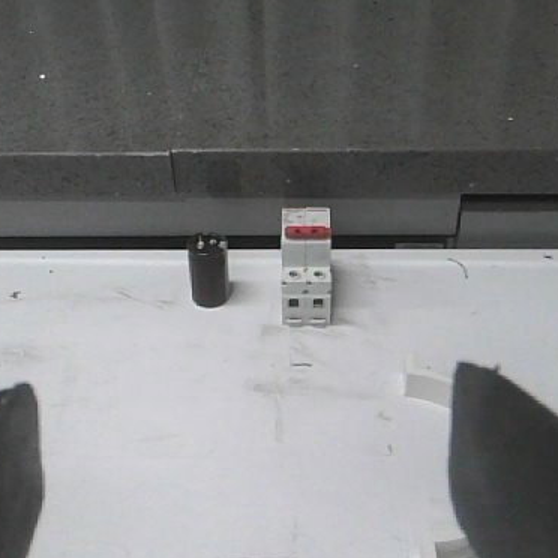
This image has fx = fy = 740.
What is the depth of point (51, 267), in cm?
61.5
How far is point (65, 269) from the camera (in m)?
0.613
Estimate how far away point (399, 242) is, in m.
0.616
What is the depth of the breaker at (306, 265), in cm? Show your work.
Actual size ~ 8.5 cm
Endpoints: (306, 207), (306, 324)
Apparent size = 324 - 207 = 117 px
Depth = focal length * actual size / apparent size = 740 * 8.5 / 117 = 53.8 cm
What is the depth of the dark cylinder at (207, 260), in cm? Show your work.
Actual size ~ 5.8 cm
Endpoints: (207, 233), (209, 306)
Apparent size = sqrt((209 - 207)**2 + (306 - 233)**2) = 73 px
Depth = focal length * actual size / apparent size = 740 * 5.8 / 73 = 58.8 cm
